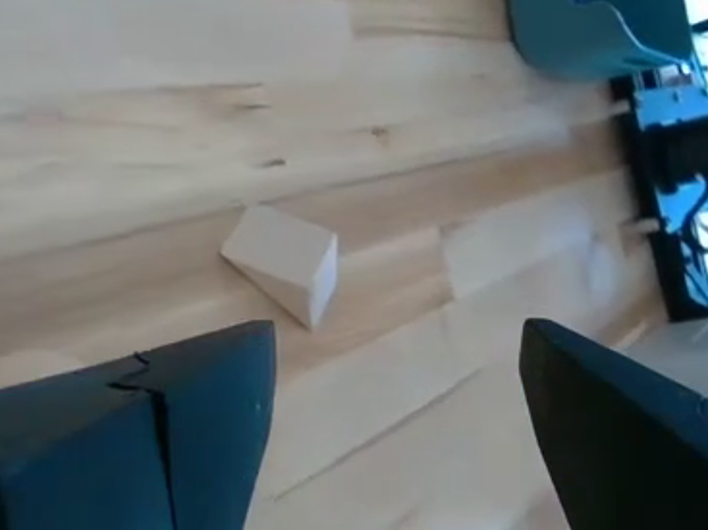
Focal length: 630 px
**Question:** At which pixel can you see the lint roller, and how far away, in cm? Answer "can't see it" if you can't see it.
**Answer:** can't see it

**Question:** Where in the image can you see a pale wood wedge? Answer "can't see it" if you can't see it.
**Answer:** (284, 261)

